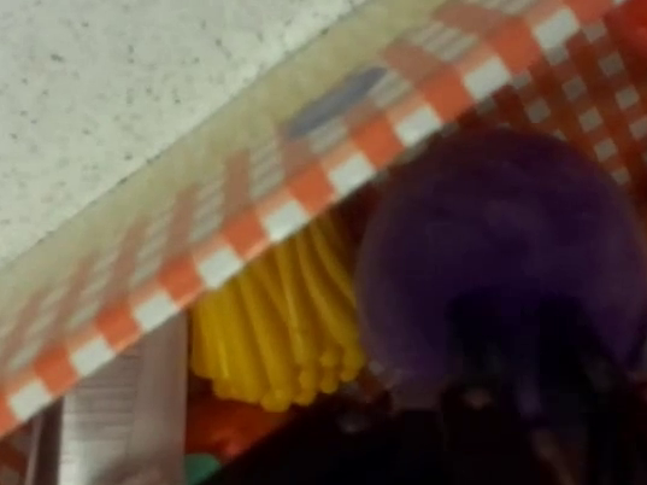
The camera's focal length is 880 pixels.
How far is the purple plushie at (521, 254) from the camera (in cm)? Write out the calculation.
Physical span ~ 5.8 cm
Edge pixels: (355, 282), (642, 235)
Span in the image = sqrt((642 - 355)**2 + (282 - 235)**2) = 291 px
Depth = focal length * physical span / span in the image = 880 * 5.8 / 291 = 17.5 cm
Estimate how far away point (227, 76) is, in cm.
20.1
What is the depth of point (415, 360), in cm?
16.7
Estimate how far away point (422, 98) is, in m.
0.116
